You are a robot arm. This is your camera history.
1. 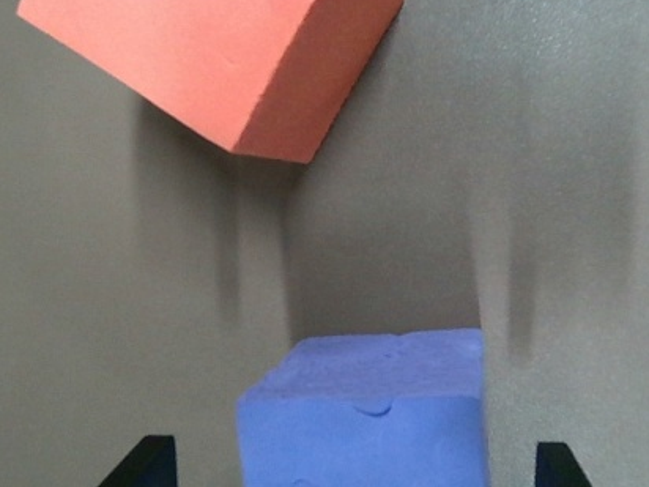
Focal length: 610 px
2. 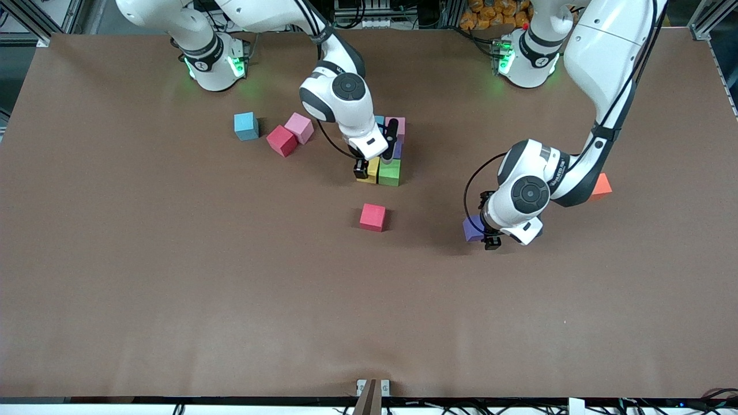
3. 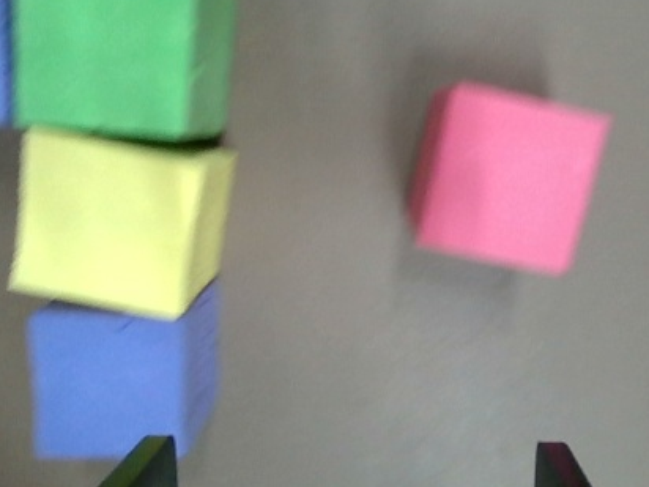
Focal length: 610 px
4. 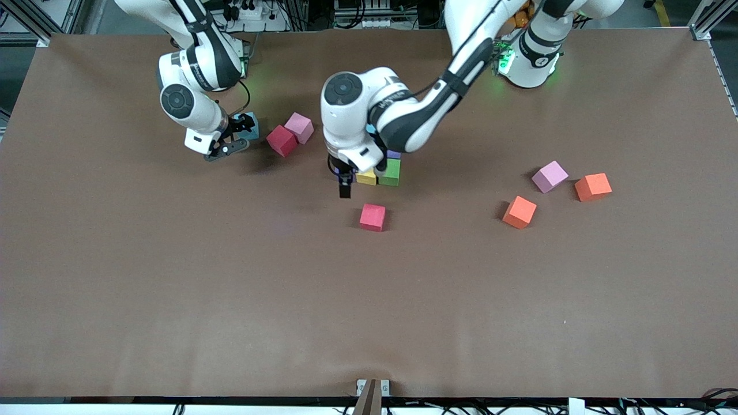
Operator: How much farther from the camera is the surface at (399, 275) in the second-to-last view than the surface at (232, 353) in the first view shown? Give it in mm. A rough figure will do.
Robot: 75mm
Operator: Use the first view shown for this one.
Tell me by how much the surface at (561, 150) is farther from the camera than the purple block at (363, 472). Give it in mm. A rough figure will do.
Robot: 34mm
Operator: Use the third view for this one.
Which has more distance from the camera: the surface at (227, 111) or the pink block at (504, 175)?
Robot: the surface at (227, 111)
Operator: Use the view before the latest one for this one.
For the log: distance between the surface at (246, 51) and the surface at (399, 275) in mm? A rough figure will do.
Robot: 122mm
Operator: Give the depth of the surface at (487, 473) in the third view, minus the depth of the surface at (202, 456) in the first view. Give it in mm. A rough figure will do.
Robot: 86mm
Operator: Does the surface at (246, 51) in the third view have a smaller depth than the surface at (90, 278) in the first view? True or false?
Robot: false
